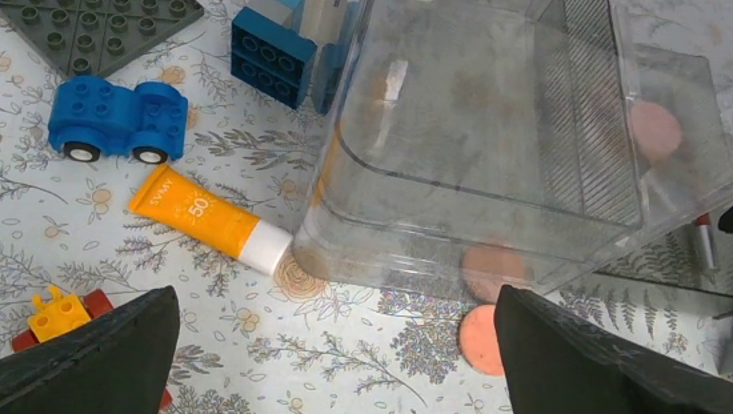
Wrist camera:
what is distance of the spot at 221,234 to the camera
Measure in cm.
39.9cm
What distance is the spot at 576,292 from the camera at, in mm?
465mm
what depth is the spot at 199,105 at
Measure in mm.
461mm
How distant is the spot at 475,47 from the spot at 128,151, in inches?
11.6in
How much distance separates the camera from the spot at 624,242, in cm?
31.3cm
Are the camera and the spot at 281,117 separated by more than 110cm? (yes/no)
No
